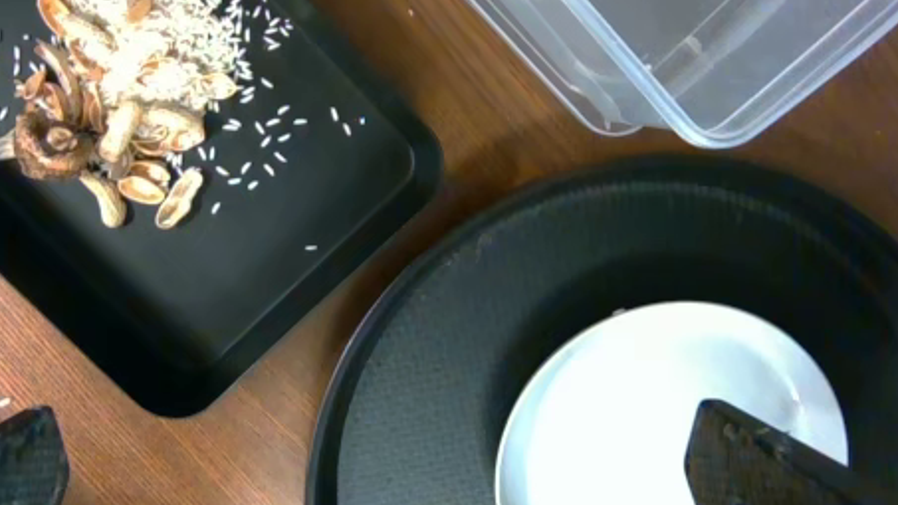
need to line the fingers up with the black tray at (175, 302), which way, left or right?
To line up with the black tray at (175, 302), the gripper must shift left.
Along the line the hand is pointing, how far ahead of the fingertips does the black tray at (175, 302) lie, in cm?
Only counting the approach direction, the black tray at (175, 302) is forward of the fingertip plane by 20.9 cm.
